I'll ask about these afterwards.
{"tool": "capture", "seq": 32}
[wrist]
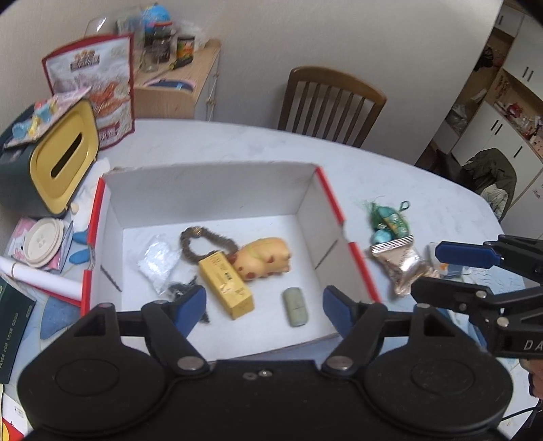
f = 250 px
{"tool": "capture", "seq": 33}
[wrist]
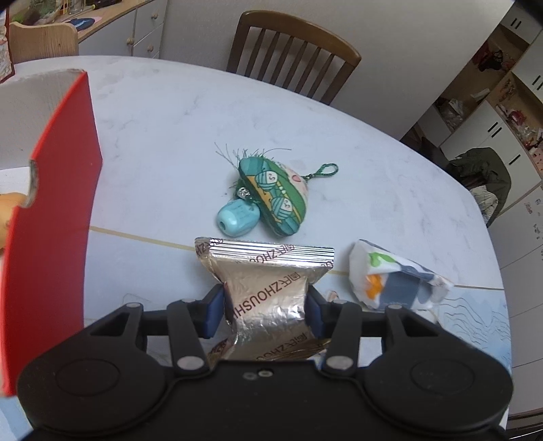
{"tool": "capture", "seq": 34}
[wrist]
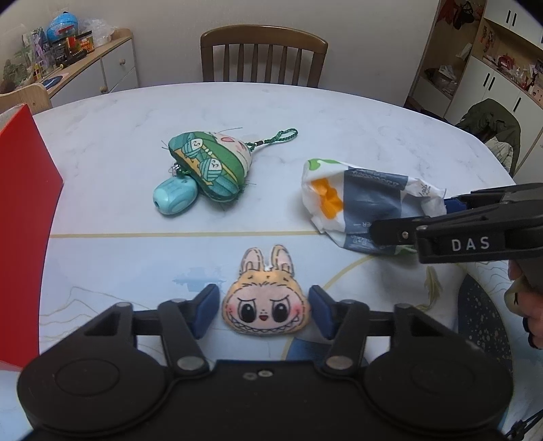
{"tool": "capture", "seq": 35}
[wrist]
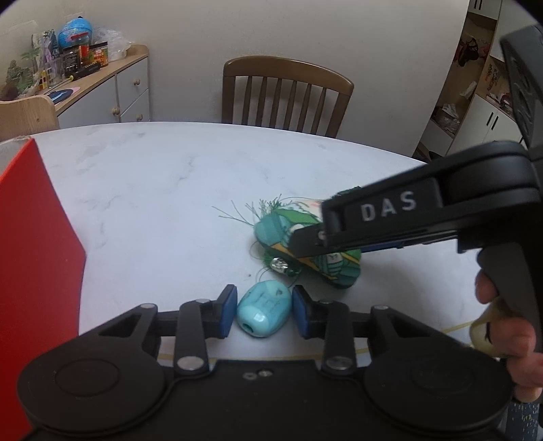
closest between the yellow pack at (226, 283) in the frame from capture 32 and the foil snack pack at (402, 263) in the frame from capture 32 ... the yellow pack
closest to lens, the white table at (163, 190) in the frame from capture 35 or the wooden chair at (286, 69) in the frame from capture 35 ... the white table
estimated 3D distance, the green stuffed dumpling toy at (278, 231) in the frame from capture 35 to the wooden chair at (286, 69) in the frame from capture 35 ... 77.1cm
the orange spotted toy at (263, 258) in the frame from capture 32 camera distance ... 29.7cm
